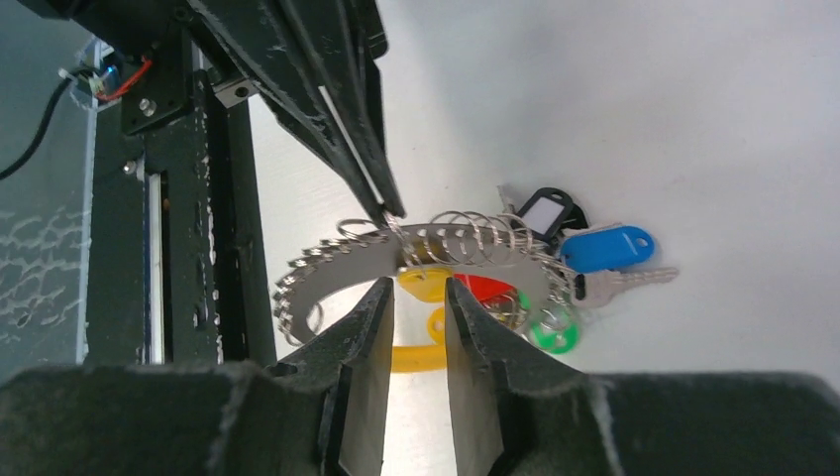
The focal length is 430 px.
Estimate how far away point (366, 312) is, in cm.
10.8
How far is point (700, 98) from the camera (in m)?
0.235
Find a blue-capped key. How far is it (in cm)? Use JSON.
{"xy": [619, 247], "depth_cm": 20.8}
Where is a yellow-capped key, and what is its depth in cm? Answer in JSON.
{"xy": [424, 287], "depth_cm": 19.0}
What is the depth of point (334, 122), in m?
0.144
